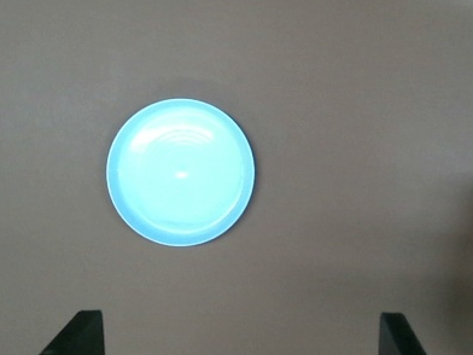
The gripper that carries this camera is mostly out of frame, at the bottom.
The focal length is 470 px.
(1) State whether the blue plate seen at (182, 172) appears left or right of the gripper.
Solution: Left
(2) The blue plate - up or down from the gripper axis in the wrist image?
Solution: Up
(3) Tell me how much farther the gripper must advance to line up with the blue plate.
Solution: 43.7 centimetres
